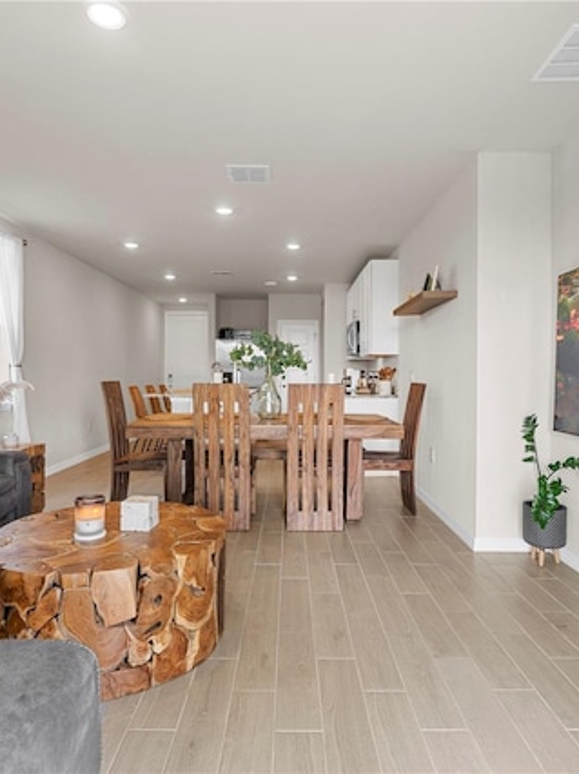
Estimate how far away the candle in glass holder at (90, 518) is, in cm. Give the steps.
Opposite edges: (90, 494), (90, 541)
Real size ≈ 19.5 cm
Size in the image = 541 − 494 = 47 px
Focal length ≈ 500 px
Distance from the camera = focal length × real size / size in the image = 500 × 19.5 / 47 = 207.4 cm
